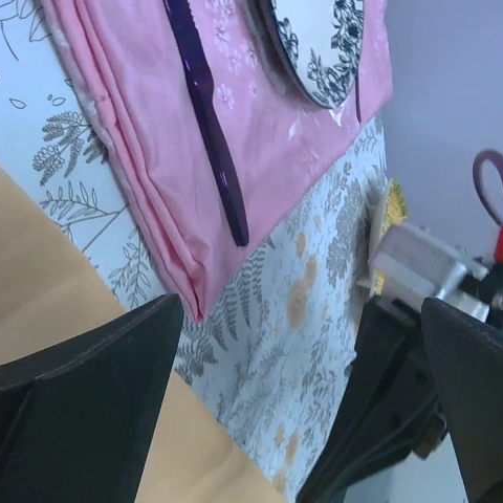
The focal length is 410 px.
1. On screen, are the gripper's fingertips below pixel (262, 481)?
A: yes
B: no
B: no
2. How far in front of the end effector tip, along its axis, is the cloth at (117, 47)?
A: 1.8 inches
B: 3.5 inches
B: 3.5 inches
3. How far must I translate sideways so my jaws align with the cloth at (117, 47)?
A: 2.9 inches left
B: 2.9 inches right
A: 2.9 inches left
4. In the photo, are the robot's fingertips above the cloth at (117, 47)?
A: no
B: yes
A: no
